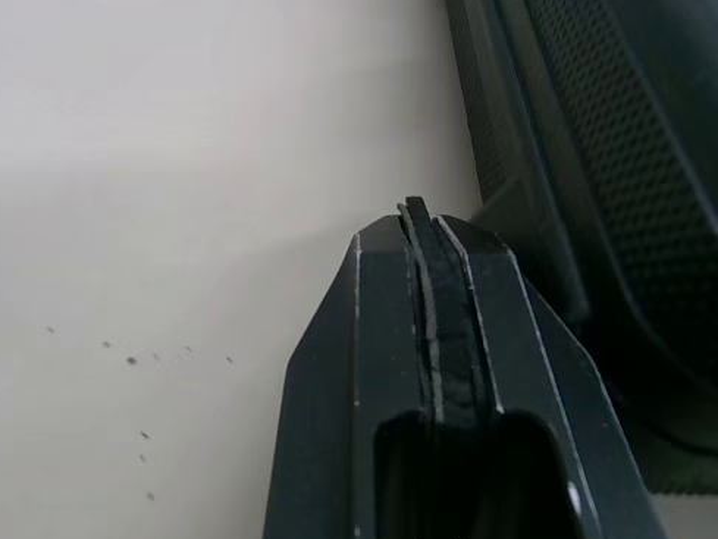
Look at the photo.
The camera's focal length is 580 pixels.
Seen from the camera, pixel x=154, y=454 lies at a depth of 9.0 centimeters.
Seen from the camera, pixel x=407, y=132 lies at a depth of 13.2 centimeters.
Seen from the camera, pixel x=620, y=11 lies at a depth of 7.0 centimeters.
Seen from the camera, pixel x=435, y=174 lies at a depth of 12.6 centimeters.
Seen from the camera, pixel x=658, y=134 lies at a depth of 6.2 centimeters.
